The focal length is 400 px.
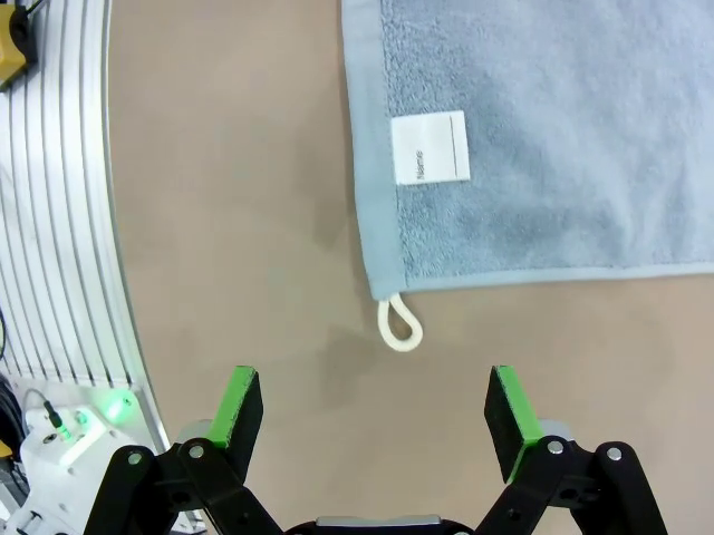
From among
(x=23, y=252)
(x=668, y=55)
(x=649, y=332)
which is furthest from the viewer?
(x=23, y=252)

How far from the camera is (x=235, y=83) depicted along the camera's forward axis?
17.3 centimetres

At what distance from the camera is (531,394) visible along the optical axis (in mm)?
217

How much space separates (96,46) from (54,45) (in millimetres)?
69

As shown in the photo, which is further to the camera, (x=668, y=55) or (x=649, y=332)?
(x=649, y=332)

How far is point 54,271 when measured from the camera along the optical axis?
0.357 meters

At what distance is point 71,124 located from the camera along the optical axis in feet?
1.021

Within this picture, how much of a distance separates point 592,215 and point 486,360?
9.7cm

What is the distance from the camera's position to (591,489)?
85mm

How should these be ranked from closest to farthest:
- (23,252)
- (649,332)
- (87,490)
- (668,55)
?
(668,55)
(649,332)
(87,490)
(23,252)

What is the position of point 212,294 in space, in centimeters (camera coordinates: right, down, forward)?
(-7.7, 0.9, 20.5)

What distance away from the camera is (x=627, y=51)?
6.21 inches

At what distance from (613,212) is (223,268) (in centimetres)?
20.7

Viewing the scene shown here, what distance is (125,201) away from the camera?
19.1cm

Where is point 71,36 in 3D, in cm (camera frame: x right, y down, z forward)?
(-29.4, -24.7, 28.4)

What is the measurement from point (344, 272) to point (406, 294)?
0.033 metres

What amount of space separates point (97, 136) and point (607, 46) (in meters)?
0.411

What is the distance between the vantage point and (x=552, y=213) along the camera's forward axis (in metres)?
0.186

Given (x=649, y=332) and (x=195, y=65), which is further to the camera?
(x=649, y=332)

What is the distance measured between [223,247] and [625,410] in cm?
26.9

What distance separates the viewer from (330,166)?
18.4cm

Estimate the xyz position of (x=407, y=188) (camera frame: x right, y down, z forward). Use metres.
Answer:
(0.023, -0.041, 0.186)

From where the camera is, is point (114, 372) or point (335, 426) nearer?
point (335, 426)
